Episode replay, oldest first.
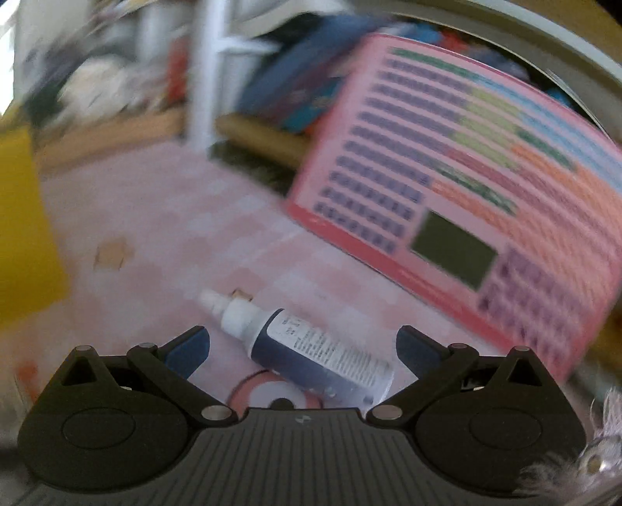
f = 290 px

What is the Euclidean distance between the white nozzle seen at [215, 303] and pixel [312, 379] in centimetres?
7.7 cm.
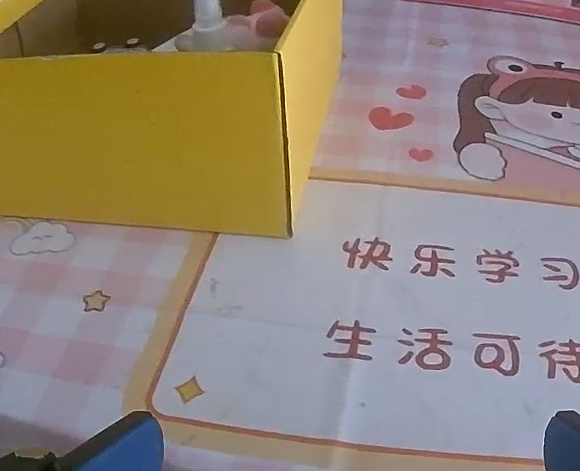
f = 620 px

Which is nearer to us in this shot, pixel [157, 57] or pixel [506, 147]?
Pixel [157, 57].
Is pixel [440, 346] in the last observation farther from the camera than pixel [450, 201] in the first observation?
Yep.
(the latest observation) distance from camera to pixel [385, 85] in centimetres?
50.5 cm.
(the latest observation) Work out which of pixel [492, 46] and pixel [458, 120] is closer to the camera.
Pixel [458, 120].
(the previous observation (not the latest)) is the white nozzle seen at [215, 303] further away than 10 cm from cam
Yep.
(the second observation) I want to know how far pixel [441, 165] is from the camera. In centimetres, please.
41.6 cm.
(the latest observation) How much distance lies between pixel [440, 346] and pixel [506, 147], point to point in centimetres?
19.4 cm.
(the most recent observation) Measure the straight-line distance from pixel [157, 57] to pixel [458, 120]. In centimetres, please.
25.2 cm.
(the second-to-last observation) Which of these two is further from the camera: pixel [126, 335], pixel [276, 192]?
Pixel [276, 192].
